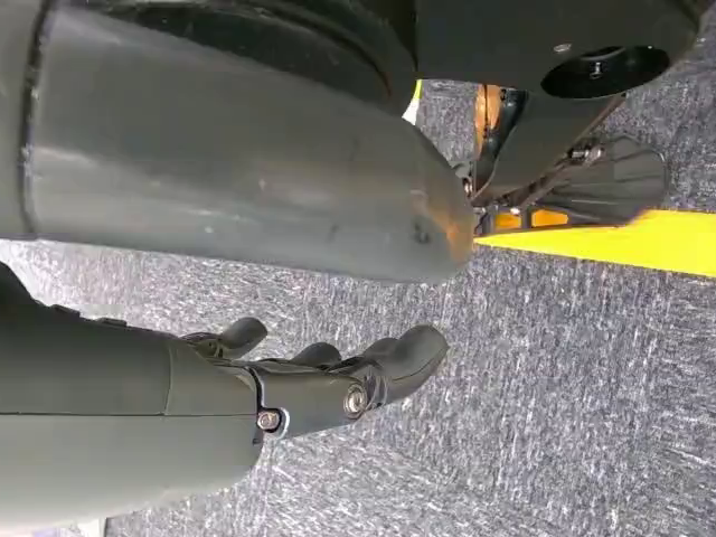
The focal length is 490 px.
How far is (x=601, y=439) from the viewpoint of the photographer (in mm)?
564

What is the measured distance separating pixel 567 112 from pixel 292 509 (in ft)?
2.552

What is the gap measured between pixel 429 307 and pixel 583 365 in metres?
0.206

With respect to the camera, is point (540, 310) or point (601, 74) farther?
point (540, 310)

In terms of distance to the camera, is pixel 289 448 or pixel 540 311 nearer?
pixel 540 311

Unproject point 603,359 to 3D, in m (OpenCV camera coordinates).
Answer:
(0.273, 0.102, 0.567)

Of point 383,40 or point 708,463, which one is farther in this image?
point 708,463

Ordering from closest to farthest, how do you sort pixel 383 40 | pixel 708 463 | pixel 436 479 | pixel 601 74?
1. pixel 383 40
2. pixel 601 74
3. pixel 708 463
4. pixel 436 479

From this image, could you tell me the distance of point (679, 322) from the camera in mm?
529

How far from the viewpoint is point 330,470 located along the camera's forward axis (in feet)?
2.571

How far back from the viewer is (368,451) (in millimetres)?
744

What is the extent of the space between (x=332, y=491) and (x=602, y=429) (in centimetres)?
42.2

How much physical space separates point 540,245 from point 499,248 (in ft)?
0.166

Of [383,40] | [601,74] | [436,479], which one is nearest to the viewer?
[383,40]

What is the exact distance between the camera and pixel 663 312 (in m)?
0.537

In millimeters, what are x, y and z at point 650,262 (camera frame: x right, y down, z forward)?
(312, -7, 547)

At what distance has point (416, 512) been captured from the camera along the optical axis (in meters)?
0.692

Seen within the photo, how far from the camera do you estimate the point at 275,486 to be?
0.850 metres

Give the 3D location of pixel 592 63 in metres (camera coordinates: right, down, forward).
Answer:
(0.111, -0.098, 0.242)

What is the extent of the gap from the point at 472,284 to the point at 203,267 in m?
0.590

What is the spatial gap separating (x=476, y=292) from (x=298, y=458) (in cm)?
42.6

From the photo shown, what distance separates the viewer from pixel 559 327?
59.5 cm

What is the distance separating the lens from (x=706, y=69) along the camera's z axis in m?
0.529
